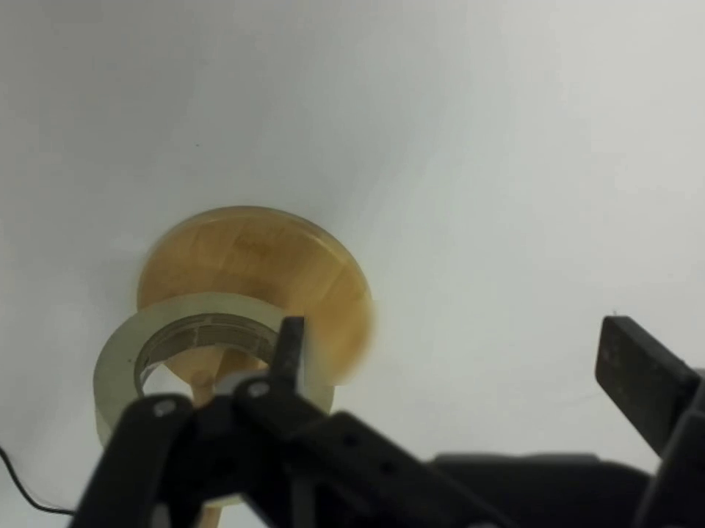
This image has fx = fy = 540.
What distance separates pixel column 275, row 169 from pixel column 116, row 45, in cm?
Around 10.8 centimeters.
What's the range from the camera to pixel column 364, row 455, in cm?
About 8.8 centimeters.
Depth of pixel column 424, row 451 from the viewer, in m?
Roughly 0.438 meters from the viewpoint.
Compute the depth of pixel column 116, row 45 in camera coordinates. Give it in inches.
Depth: 11.5 inches.
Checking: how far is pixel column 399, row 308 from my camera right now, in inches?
That's 14.6 inches.
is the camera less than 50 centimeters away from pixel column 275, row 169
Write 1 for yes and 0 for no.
1
